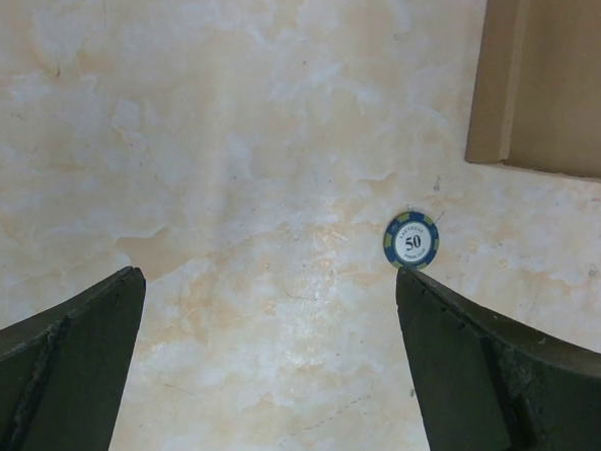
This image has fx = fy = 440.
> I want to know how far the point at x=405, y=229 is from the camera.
11.5 inches
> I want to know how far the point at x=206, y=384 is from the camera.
10.4 inches
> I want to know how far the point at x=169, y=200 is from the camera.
9.7 inches
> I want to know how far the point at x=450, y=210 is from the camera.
12.0 inches
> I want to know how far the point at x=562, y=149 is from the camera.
12.9 inches
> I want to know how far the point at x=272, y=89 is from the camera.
10.1 inches
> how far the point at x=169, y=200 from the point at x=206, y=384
4.5 inches
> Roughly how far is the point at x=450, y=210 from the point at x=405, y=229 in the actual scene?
1.5 inches
